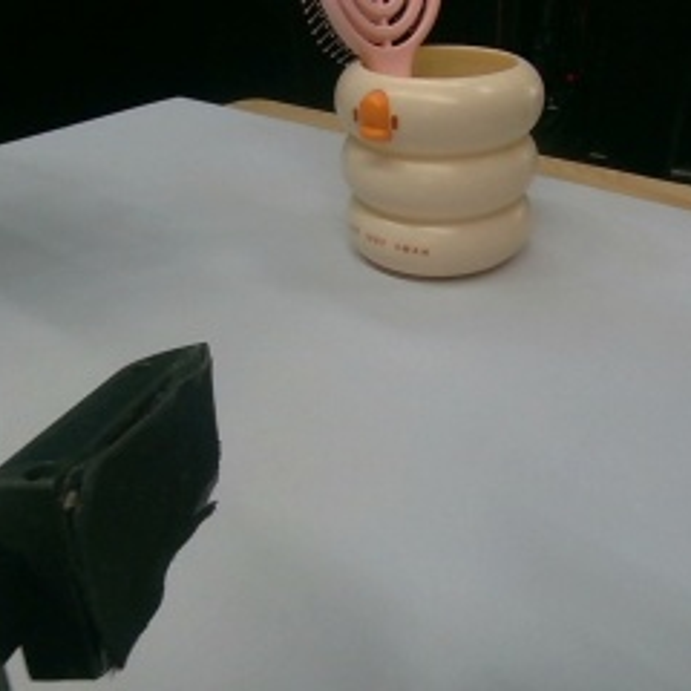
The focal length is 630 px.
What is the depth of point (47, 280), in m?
0.335
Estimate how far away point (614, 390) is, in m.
0.254
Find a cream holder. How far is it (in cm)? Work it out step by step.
Location: (441, 151)
Endpoints: (344, 161), (534, 161)
Size in pixels = 534 − 344 = 190 px
True size ≈ 9.4 cm
Distance from the camera = focal length × true size ÷ size in pixels = 630 × 9.4 ÷ 190 = 31.2 cm
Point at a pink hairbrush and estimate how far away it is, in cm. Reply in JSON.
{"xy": [378, 30], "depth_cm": 28.3}
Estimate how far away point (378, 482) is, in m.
0.217
